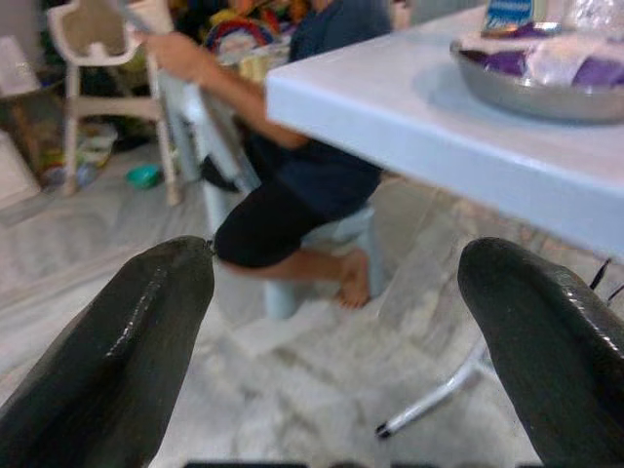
depth at the spot at [542, 54] ... 11.8 inches.
depth at the spot at [223, 244] ... 32.2 inches.
depth at the spot at [581, 180] ... 9.0 inches.
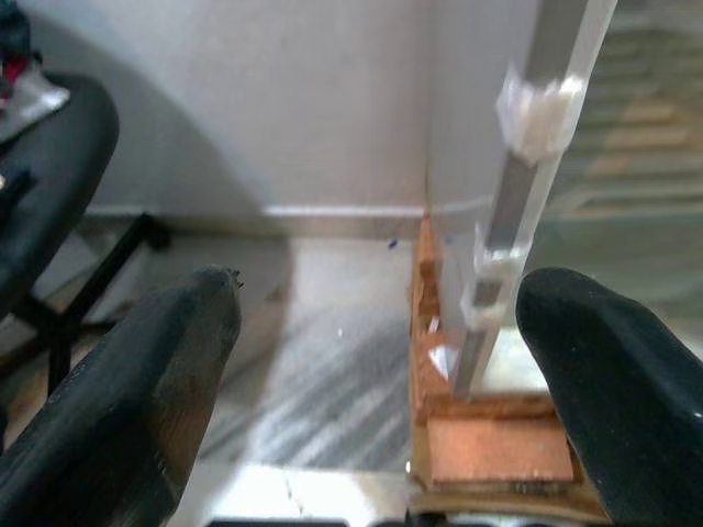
depth at the spot at [112, 316] ... 37.3 inches.
depth at the spot at [476, 331] ... 15.8 inches.
depth at the spot at [406, 195] ... 35.4 inches.
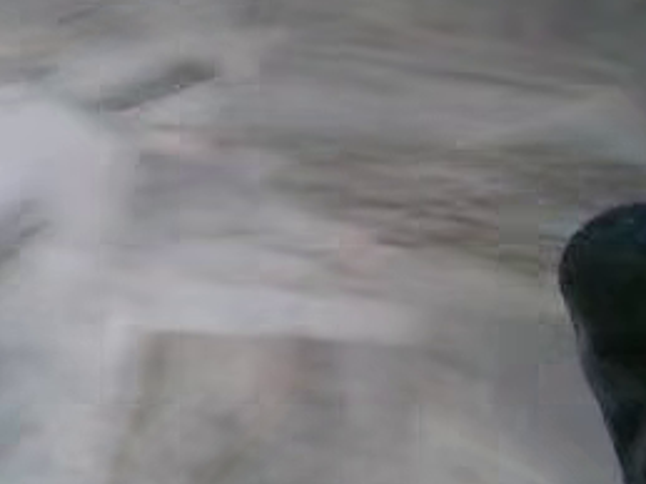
depth at the spot at [103, 382] ... 42.7 inches.
depth at the spot at [205, 370] ... 43.6 inches.
depth at the spot at [480, 475] ... 40.4 inches.
